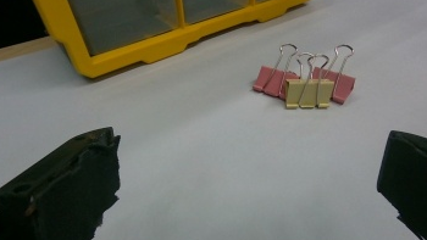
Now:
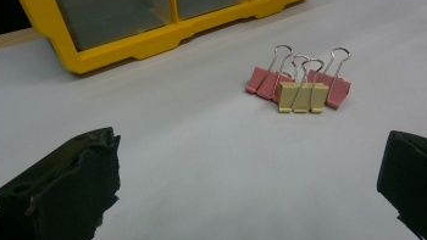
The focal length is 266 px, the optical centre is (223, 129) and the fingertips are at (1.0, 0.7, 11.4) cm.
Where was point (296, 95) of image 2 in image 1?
[302, 91]
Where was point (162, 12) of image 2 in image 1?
[169, 18]
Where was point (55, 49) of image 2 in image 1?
[69, 54]
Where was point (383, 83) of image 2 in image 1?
[387, 78]
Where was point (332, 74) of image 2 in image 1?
[337, 71]
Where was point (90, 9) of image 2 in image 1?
[102, 15]
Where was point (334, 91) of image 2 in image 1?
[340, 87]
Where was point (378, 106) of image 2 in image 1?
[383, 101]
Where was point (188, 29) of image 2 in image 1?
[195, 33]
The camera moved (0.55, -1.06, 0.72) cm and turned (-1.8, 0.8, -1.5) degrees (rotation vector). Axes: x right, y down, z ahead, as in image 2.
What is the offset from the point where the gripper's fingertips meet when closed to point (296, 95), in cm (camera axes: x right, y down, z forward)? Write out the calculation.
Same point in image 1: (302, 91)
Lens distortion: small
Corrected for the turn = (302, 91) rotated by (1.8, -0.8, 1.5) degrees = (299, 85)
Parallax in y = 85 - 95 = -10 px
Pixels from centre = 85 - 129 = -44 px
Depth = (focal length × move down - pixels from centre × move ahead) / parallax = (266 × (-1.06) - (-44) × 0.72) / (-10) = (-281.96 - (-31.68)) / (-10) = -250.28 / (-10) = 25.0 cm
Right of the camera = (x - centre x) × depth / focal length = (296 - 223) × 25.0 / 266 = 6.9 cm
Down from the camera = (y - centre y) × depth / focal length = (95 - 129) × 25.0 / 266 = -3.2 cm
From the fingertips = (right, down, depth) - fingertips = (6.9, -3.2, 25.0) - (1.0, 0.7, 11.4) = (5.9, -3.9, 13.6) cm
Between the fingers? no
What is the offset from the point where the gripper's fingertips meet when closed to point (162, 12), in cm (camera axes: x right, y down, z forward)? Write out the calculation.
Same point in image 1: (169, 18)
Lens distortion: small
Corrected for the turn = (169, 18) rotated by (1.8, -0.8, 1.5) degrees = (167, 6)
Parallax in y = 6 - 12 = -6 px, too small to triangulate
Depth ≈ 31.0 cm
Right of the camera = (x - centre x) × depth / focal length = (162 - 223) × 31.0 / 266 = -7.1 cm
Down from the camera = (y - centre y) × depth / focal length = (12 - 129) × 31.0 / 266 = -13.6 cm
From the fingertips = (right, down, depth) - fingertips = (-7.1, -13.6, 31.0) - (1.0, 0.7, 11.4) = (-8.1, -14.3, 19.6) cm
Between the fingers? no
